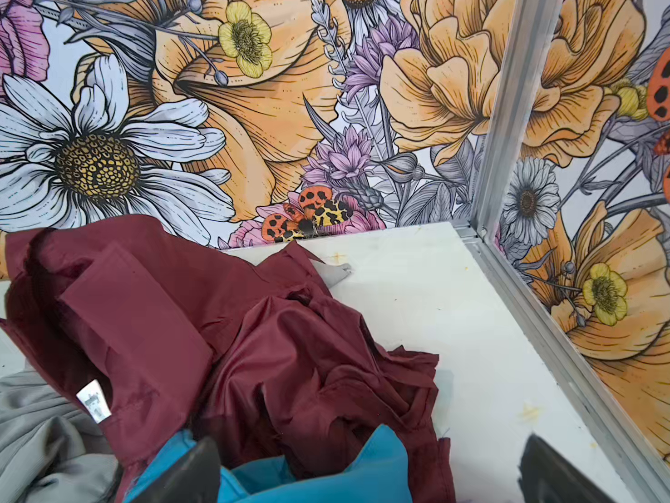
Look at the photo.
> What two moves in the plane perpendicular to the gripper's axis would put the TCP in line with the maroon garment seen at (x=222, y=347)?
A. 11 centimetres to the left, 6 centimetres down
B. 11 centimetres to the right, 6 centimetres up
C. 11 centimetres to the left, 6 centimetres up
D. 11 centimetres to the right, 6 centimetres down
A
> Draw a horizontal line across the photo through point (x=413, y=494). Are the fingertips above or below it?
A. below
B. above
B
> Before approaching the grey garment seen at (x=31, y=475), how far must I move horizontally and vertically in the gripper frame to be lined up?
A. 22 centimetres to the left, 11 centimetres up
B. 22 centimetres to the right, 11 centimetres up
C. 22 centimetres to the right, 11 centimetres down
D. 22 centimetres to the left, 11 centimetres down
D
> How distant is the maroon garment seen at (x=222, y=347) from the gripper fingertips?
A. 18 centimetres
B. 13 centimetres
A
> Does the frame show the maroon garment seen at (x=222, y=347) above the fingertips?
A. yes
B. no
A
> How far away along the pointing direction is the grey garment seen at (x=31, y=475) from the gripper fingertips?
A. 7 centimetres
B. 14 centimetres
A
